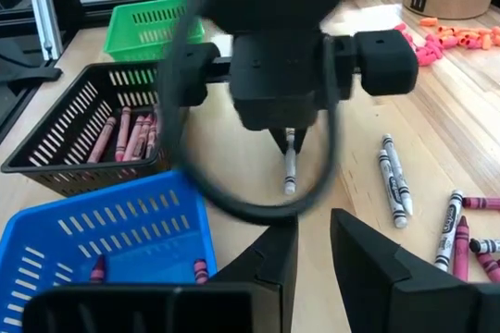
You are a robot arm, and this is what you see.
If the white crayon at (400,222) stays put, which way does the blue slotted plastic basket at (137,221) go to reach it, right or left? right
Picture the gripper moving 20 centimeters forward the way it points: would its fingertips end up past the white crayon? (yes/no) yes
